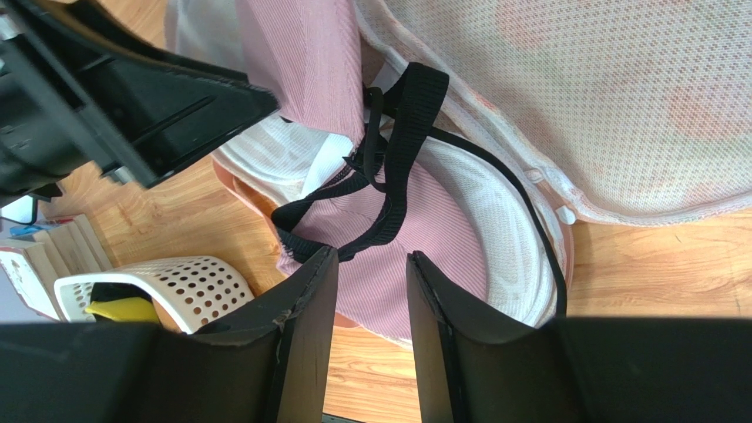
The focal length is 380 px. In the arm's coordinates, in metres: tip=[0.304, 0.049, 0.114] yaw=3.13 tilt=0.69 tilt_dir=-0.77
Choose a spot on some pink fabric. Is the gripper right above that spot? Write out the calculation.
Pink fabric: pixel (298, 33)
Where the gripper would land: (444, 190)
Error right in the picture ~ -0.082 m
Error up in the picture ~ 0.080 m
Picture right, in the arm's axes = (cos(yaw), sin(yaw)) = (cos(3.13), sin(3.13)) = (-1.000, 0.012)
Picture up, in the arm's axes = (-sin(yaw), cos(yaw)) = (-0.012, -1.000)
Move = error right * picture right + error up * picture up = -0.082 * (-1.000, 0.012) + 0.080 * (-0.012, -1.000) = (0.081, -0.081) m
Target = tip + move = (0.304, 0.049) + (0.081, -0.081) = (0.385, -0.032) m
Length of the move = sqrt(0.081**2 + (-0.081)**2) = 0.115 m
Lined up (within 0.02 m)? 0.115 >= 0.02, so no
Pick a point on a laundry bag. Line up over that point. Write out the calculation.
Laundry bag: pixel (567, 137)
Where the gripper would land: (444, 190)
Error right in the picture ~ 0.054 m
Error up in the picture ~ 0.032 m
Picture right, in the arm's axes = (cos(yaw), sin(yaw)) = (cos(3.13), sin(3.13)) = (-1.000, 0.012)
Picture up, in the arm's axes = (-sin(yaw), cos(yaw)) = (-0.012, -1.000)
Move = error right * picture right + error up * picture up = 0.054 * (-1.000, 0.012) + 0.032 * (-0.012, -1.000) = (-0.054, -0.031) m
Target = tip + move = (0.304, 0.049) + (-0.054, -0.031) = (0.250, 0.018) m
Length of the move = sqrt((-0.054)**2 + (-0.031)**2) = 0.062 m
Already lined up (within 0.02 m)? 0.062 >= 0.02, so no
